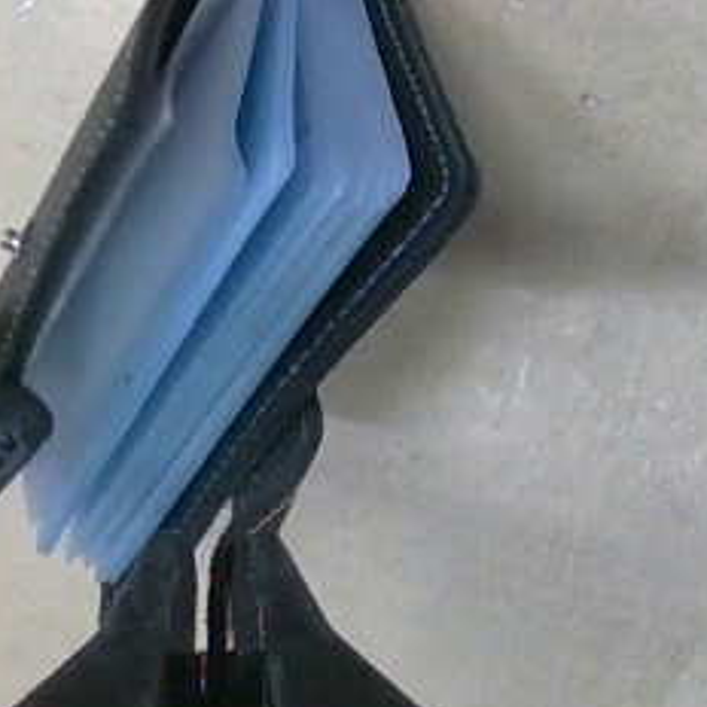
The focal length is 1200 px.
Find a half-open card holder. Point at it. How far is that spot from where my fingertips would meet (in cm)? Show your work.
Where the fingertips would meet: at (218, 555), depth ≈ 15.0 cm
Half-open card holder: at (263, 175), depth ≈ 14.9 cm
Forward = object depth − fingertip depth = 14.9 − 15.0 = -0.1 cm
Right of the fingertips ≈ 0.6 cm
Down from the fingertips ≈ -4.7 cm
Total distance = √(forward² + right² + down²) = √((-0.1)² + 0.6² + (-4.7)²) = 4.7 cm
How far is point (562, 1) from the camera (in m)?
0.178
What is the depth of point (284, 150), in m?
0.149
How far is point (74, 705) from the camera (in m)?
0.089
